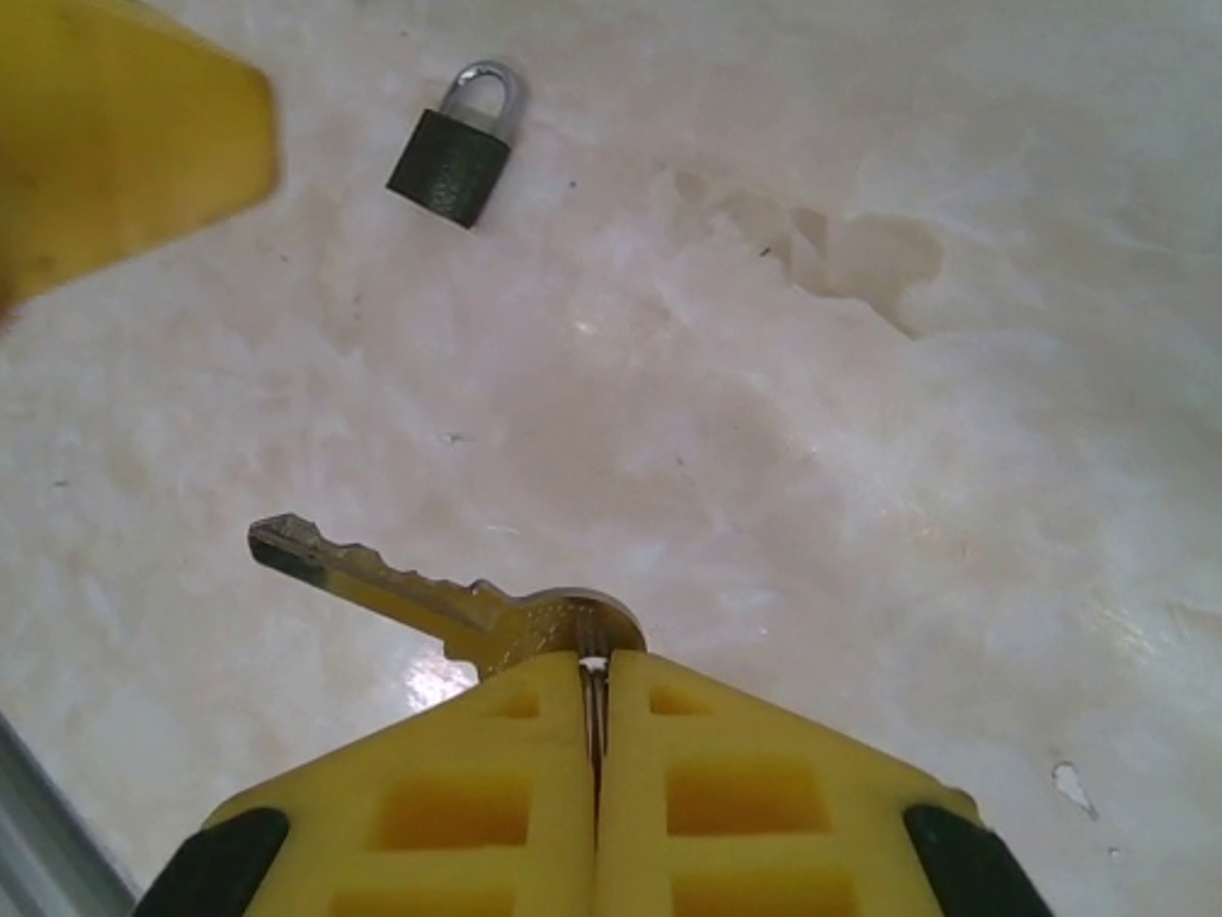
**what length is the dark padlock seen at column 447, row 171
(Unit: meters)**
0.052 m

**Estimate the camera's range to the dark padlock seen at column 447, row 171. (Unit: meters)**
0.290 m

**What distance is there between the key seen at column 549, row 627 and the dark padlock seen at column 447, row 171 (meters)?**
0.213 m

